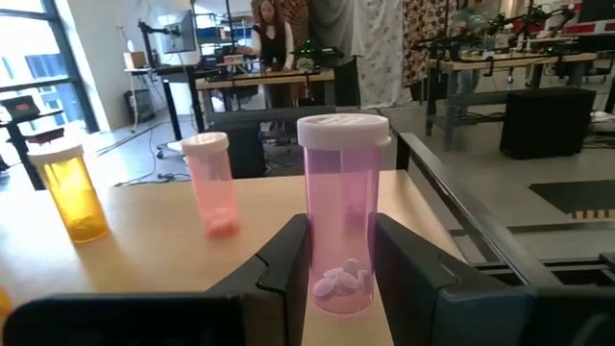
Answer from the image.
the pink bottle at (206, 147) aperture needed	2 cm.
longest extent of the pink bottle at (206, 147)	7 cm.
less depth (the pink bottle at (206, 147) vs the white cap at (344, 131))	The white cap.
